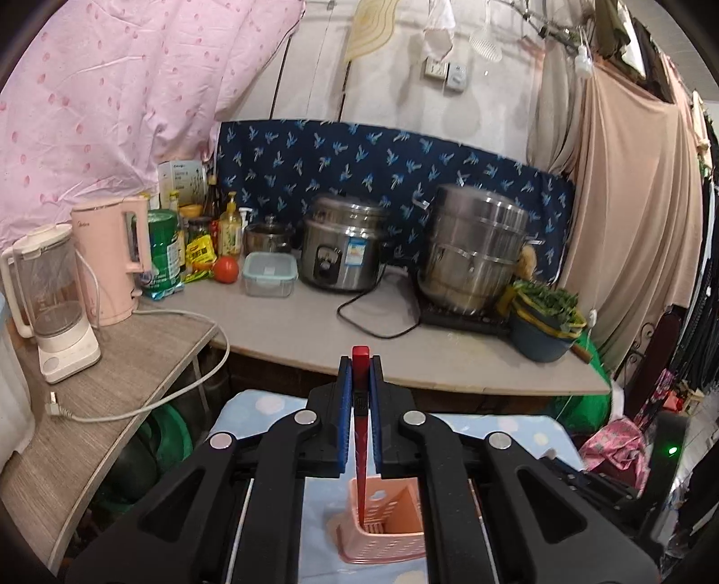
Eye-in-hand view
Operator: Estimate the true distance between the point at (382, 93) and the point at (127, 347). Report lengths in mm.
Robot: ~1146 millimeters
Operator: Estimate the true distance between the point at (527, 102) and the point at (313, 258). Report lengths in mm.
Robot: ~1151 millimeters
Operator: Estimate the true distance between the point at (209, 205) and the point at (552, 316). Report lengths in mm.
Robot: ~1089 millimeters
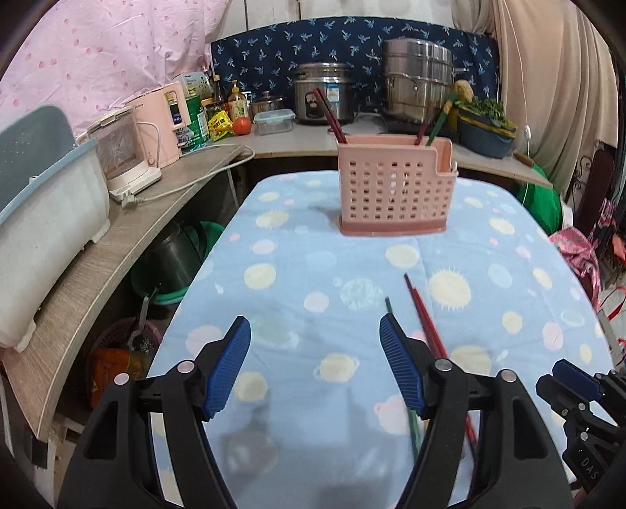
Operator: Estimate the true distance between the point at (339, 81) and the point at (420, 274). Report lengths in mm.
Robot: ~785 millimeters
Operator: Estimate the true distance between the point at (270, 247) and the point at (509, 232). Report lengths in mm.
Robot: ~450 millimeters
Operator: Estimate the true distance between the point at (341, 111) and the point at (287, 375). Report lengths in mm.
Robot: ~902 millimeters
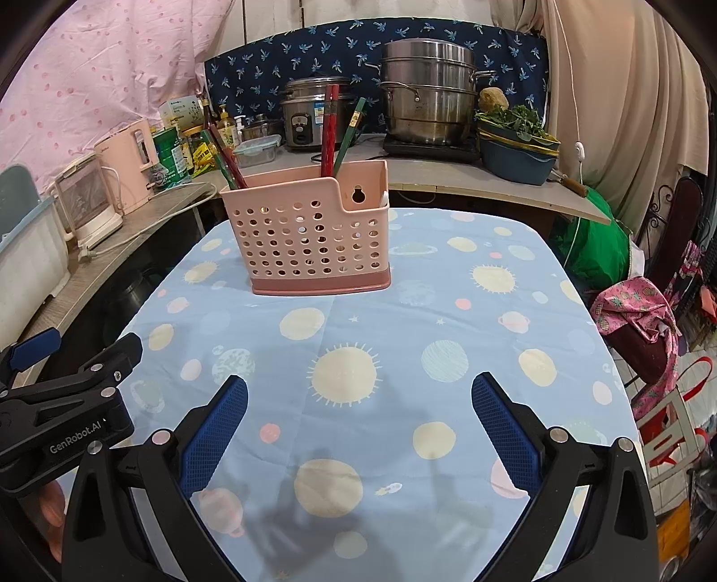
Operator: Estimate the true distance between the point at (365, 534) and the point at (313, 263). Report lengths in mm.
Robot: ~279 millimeters
Operator: Estimate the true distance between the point at (469, 216) and the point at (565, 359). Report lengths in mm.
Robot: ~344 millimeters
Operator: Estimate the true distance between the point at (563, 228) and the point at (482, 289). Report lengths in mm.
Robot: ~628 millimeters
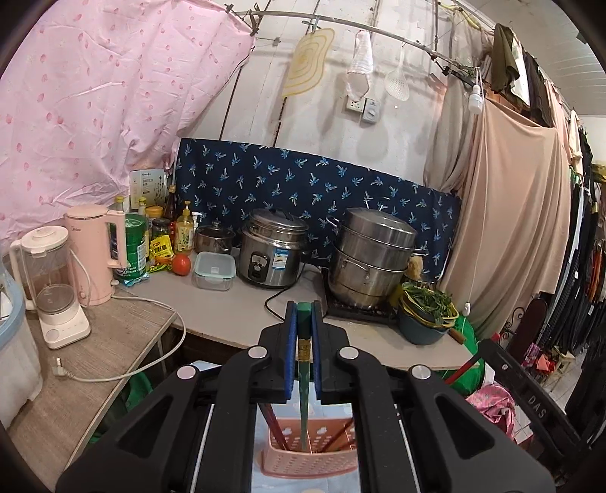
Operator: Estimate the true distance between the point at (328, 368) and the point at (207, 245). Report lengths in mm.
Robot: ~971 millimeters
Operator: Estimate the true distance between the point at (420, 217) and the point at (369, 116). Report lengths in mm.
Robot: ~561 millimeters
Operator: Estimate the true distance between the point at (441, 163) and the point at (272, 122). Report lengths in mm.
Robot: ~894 millimeters
